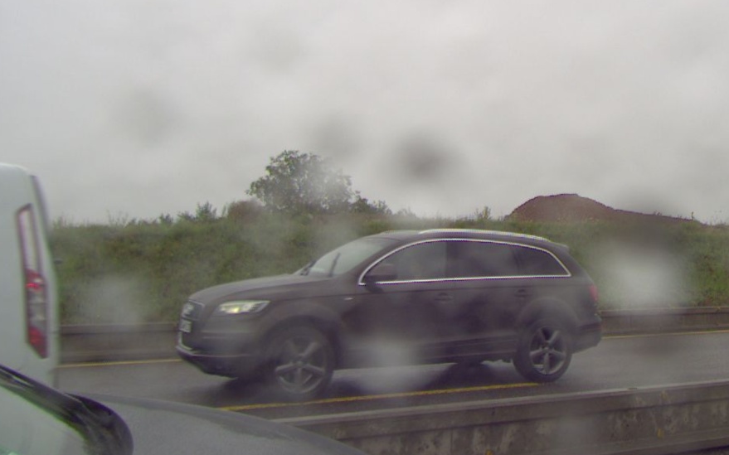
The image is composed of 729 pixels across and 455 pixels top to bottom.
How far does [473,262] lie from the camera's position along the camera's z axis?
1042 cm

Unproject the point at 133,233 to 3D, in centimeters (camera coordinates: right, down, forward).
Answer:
(-140, 4, 524)

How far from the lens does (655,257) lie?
25750 mm

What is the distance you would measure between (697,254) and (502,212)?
7015 millimetres

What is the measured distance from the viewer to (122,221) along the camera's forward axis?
17.1 feet

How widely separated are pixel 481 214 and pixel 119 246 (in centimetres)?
2131

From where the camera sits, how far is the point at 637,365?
9.96 metres

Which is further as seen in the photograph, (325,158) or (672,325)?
(325,158)

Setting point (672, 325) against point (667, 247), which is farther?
point (667, 247)

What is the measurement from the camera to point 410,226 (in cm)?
2399

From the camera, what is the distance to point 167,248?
5287 millimetres

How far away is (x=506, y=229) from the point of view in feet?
81.9

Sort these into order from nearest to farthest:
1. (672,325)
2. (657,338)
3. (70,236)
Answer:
(70,236), (657,338), (672,325)

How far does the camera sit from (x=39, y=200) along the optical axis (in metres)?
5.06

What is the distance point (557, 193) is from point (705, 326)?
98.9 feet

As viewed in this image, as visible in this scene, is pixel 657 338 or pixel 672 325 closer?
pixel 657 338

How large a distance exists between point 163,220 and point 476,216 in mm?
20723

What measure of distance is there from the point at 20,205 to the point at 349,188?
225ft

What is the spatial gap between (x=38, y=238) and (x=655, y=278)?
2210 centimetres

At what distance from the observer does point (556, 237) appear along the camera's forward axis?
25.3 meters

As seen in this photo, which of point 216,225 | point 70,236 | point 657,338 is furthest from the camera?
point 657,338

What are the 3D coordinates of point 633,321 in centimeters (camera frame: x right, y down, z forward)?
(338, 114, 991)

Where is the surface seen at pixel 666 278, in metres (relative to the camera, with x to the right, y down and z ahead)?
(9.34, 1.53, 24.36)
